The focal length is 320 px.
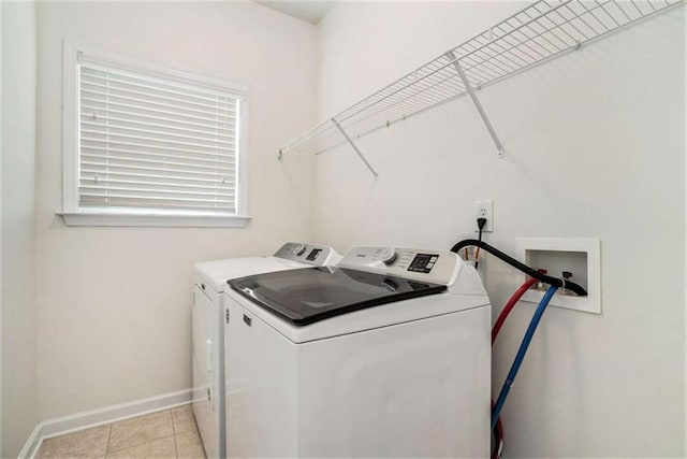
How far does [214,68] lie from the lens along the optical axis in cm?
219

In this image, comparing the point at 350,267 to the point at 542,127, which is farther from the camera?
the point at 350,267

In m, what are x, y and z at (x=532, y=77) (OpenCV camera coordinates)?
(0.67, -0.53, 1.12)

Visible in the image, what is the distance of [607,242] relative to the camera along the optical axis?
3.08ft

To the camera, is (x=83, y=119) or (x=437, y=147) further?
(x=83, y=119)

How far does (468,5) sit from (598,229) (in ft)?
3.39

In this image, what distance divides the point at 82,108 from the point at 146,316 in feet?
4.21

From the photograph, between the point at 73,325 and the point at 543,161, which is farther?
the point at 73,325

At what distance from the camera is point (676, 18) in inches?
32.0

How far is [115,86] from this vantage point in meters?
1.92

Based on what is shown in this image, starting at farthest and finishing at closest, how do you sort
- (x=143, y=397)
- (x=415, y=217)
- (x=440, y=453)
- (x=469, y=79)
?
(x=143, y=397) > (x=415, y=217) > (x=469, y=79) > (x=440, y=453)

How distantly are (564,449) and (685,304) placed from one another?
0.60 meters

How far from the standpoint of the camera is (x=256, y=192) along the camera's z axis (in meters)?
2.34

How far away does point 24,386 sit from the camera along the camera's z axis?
1526 millimetres

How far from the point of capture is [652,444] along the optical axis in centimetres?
86

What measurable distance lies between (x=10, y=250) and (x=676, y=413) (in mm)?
2373

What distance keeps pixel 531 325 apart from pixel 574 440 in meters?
0.38

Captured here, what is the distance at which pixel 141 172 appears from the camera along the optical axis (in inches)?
78.4

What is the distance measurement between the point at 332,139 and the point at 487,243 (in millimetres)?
1405

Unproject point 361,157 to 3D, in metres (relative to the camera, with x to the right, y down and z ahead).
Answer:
(0.10, -0.42, 1.87)

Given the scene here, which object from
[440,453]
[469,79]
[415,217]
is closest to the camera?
[440,453]

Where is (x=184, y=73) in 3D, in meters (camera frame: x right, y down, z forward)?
(-1.04, -1.02, 2.08)

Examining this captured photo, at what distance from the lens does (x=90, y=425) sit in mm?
1843
